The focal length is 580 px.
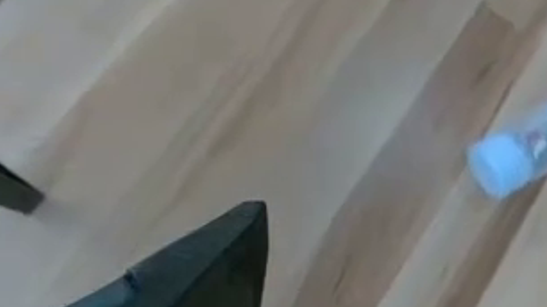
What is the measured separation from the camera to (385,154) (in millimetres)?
306

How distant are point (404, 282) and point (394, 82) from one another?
10.8 centimetres

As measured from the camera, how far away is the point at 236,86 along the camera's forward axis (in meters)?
0.309

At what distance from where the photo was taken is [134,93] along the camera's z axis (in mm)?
305

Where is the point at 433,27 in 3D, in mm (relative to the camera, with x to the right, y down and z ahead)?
(92, -73, 323)

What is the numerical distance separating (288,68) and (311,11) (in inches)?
1.44

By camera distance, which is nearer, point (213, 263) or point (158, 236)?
point (213, 263)

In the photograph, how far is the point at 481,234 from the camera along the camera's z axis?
0.984 feet

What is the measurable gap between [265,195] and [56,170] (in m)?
0.099

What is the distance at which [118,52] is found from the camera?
12.15 inches

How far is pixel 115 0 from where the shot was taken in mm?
314

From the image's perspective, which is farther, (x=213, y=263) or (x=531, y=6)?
(x=531, y=6)

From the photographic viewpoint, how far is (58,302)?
28.4 centimetres

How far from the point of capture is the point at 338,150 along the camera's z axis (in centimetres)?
30.5

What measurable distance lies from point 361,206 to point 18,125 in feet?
0.561

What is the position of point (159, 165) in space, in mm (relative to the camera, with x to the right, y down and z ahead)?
(-54, 5, 298)

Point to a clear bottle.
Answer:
(528, 141)

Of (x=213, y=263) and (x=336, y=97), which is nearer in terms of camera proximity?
(x=213, y=263)
